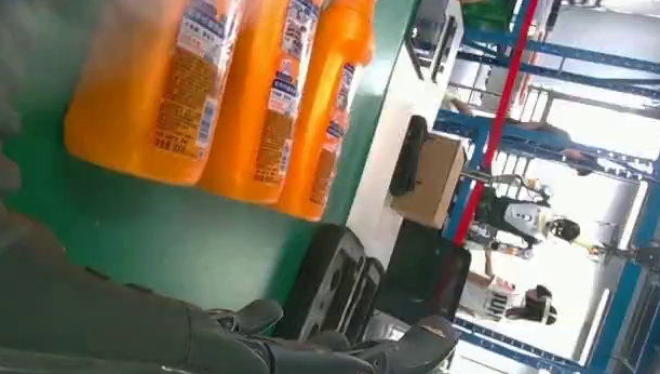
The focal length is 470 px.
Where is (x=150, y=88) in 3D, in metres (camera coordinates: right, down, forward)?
(-0.102, -0.056, 0.271)

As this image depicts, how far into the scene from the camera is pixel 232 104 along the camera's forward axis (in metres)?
0.377

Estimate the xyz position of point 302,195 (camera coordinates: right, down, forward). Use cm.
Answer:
(-2.8, 0.9, 49.6)

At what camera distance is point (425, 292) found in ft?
5.715

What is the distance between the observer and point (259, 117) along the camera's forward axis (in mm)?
385

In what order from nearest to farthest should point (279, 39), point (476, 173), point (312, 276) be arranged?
point (279, 39)
point (312, 276)
point (476, 173)

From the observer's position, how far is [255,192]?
1.296 ft

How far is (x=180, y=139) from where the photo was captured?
11.35 inches

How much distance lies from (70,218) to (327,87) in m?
0.285

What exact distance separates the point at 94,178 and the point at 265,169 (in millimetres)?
130

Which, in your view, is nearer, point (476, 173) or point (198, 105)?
point (198, 105)

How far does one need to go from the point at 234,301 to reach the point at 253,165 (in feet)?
0.786

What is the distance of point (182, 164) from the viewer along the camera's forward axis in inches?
11.56

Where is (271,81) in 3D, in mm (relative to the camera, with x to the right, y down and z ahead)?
(-47, -85, 387)

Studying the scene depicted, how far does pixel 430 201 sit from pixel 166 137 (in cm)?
93.3

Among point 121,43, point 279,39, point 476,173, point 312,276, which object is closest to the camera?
point 121,43

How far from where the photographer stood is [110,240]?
1.173 ft

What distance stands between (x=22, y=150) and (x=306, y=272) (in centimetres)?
48.2

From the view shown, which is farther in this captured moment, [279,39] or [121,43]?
[279,39]

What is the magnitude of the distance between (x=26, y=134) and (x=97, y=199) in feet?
0.235

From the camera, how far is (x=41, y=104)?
28.3 cm

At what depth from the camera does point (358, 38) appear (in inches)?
20.70
